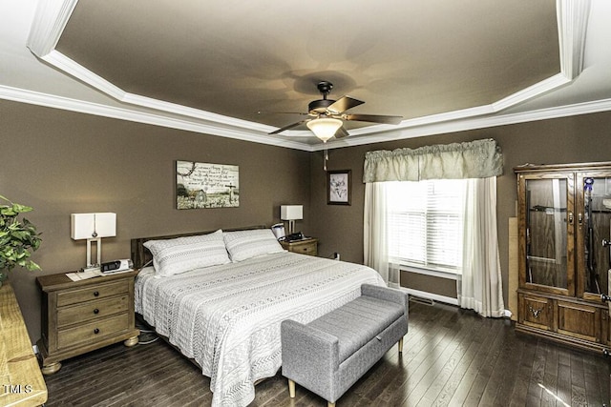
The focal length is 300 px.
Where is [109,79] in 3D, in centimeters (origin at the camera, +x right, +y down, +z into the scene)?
(-177, -112, 271)

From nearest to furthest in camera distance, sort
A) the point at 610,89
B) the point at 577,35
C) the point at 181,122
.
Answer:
the point at 577,35
the point at 610,89
the point at 181,122

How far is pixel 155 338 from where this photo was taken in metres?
3.21

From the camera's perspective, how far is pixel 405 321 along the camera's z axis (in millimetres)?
2916

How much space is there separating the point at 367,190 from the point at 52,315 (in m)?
4.16

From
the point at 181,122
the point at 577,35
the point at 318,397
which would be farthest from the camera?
the point at 181,122

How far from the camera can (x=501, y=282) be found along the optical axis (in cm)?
377

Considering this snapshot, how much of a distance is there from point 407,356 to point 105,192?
142 inches

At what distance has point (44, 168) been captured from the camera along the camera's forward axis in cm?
294

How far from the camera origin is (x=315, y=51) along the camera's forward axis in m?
2.21

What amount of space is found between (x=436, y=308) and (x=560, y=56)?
10.4 ft

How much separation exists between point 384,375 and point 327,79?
8.77 feet

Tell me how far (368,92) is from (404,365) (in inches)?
105

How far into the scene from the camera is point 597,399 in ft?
7.36

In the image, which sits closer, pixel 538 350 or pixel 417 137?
pixel 538 350

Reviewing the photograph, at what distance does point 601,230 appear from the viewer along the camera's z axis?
3.01 m

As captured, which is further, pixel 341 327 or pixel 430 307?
pixel 430 307

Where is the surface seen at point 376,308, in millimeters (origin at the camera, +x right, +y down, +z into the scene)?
(656, 969, 2760)

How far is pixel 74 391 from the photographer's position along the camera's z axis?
2369mm

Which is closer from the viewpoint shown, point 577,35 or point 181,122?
point 577,35

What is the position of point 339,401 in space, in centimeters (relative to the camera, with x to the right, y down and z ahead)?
(26, 150, 225)

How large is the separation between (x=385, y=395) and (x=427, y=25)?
2.66 metres

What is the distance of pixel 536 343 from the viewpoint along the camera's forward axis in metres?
3.11
